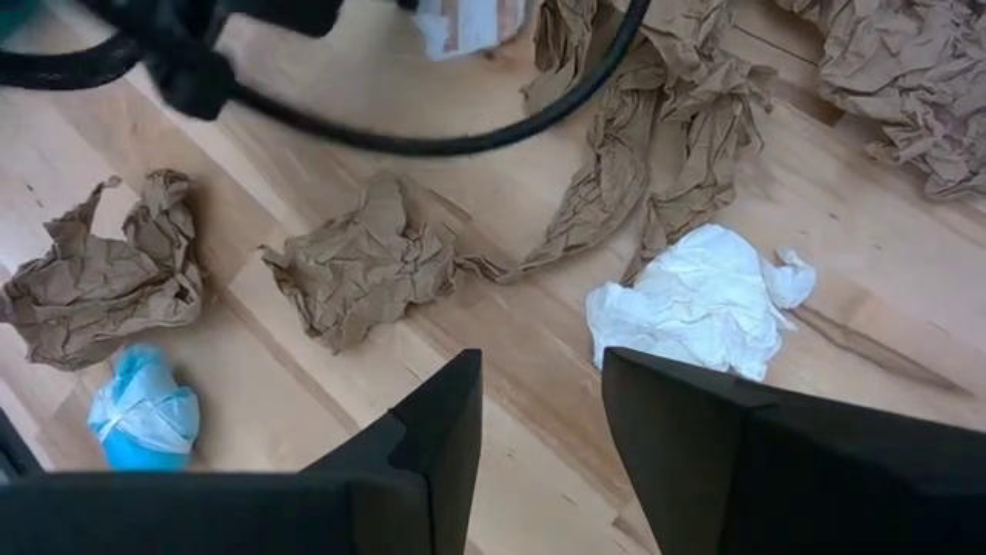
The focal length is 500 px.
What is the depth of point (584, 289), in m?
0.211
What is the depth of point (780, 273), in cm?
18.3
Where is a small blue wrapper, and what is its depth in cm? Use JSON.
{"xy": [142, 409], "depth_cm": 22.0}
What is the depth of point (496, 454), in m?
0.209
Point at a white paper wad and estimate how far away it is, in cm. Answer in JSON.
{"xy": [701, 301], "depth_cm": 18.0}
